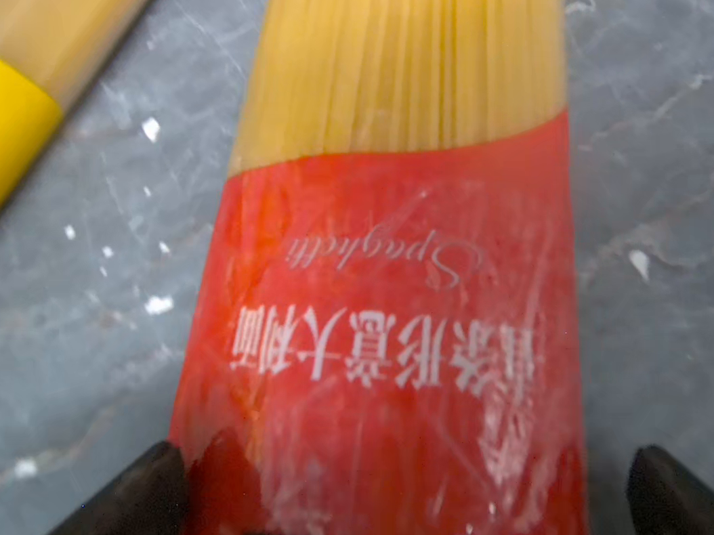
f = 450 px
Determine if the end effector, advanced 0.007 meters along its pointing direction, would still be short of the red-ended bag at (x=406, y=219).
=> Yes.
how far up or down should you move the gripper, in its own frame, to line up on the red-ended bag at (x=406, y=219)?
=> Up 0.044 meters.
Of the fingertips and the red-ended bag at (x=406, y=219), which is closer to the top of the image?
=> The red-ended bag at (x=406, y=219).
